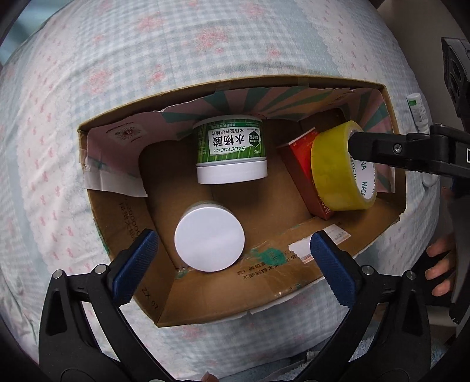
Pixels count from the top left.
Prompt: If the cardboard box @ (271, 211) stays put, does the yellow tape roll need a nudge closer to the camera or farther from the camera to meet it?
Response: Farther.

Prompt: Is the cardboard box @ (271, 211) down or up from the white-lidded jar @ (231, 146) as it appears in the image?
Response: Down.

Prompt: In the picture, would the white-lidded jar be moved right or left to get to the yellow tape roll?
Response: Right.

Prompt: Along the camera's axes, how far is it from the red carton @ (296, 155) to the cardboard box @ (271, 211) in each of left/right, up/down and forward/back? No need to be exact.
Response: Left: 19 mm, then down: 64 mm, then forward: 35 mm.

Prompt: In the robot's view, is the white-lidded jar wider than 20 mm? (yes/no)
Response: Yes.

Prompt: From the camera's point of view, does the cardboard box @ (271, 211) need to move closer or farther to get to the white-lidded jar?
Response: Closer.

